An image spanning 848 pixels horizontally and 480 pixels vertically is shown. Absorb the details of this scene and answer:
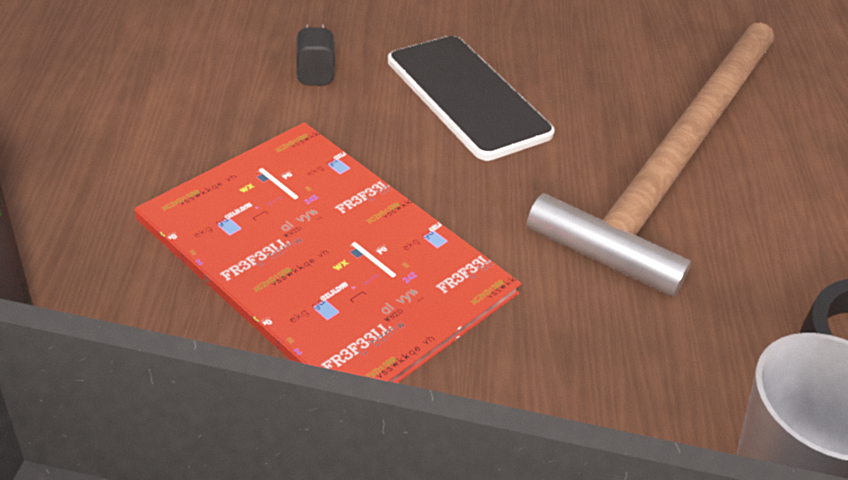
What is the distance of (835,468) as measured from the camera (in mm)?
509

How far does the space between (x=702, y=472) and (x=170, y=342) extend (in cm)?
24.3

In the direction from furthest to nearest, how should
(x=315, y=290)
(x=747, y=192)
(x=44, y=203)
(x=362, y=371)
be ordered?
(x=747, y=192), (x=44, y=203), (x=315, y=290), (x=362, y=371)

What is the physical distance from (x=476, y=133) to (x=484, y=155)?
0.02 m

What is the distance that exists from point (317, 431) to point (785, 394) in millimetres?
278

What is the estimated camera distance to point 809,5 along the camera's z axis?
97.5cm

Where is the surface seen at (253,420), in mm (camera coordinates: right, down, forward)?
(-80, 85, 478)

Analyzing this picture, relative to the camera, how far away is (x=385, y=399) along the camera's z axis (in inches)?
17.77

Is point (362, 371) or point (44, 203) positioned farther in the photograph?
point (44, 203)

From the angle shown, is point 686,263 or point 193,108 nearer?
point 686,263

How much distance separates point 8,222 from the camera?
1.756ft

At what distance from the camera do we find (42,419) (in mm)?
514

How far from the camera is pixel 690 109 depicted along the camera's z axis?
796 mm

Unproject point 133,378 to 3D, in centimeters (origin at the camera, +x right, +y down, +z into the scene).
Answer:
(-13.5, 6.4, 47.4)

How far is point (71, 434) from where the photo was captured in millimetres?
519

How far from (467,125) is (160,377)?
379 millimetres

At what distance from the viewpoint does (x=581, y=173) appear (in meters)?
0.76
